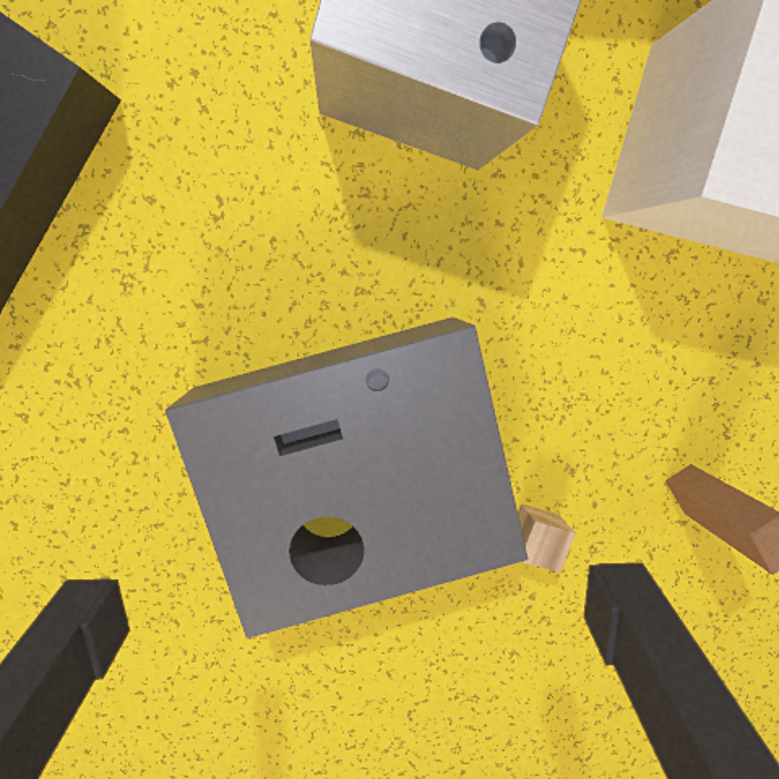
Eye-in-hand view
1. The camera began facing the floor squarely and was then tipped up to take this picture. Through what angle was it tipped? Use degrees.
13°
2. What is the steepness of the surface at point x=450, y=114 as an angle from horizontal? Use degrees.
90°
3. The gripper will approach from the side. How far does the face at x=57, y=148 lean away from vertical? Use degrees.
0°
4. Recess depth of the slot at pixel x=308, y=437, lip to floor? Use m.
0.017 meters
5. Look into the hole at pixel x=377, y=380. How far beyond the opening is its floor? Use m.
0.004 meters
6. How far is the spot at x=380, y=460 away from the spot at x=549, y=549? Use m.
0.098 meters
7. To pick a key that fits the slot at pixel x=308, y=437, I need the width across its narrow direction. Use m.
0.008 meters
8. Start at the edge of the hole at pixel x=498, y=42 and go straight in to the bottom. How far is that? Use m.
0.020 meters
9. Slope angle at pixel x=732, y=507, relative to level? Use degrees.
90°
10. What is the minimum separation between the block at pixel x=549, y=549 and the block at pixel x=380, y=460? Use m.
0.008 meters
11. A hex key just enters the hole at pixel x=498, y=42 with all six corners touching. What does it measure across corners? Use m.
0.011 meters
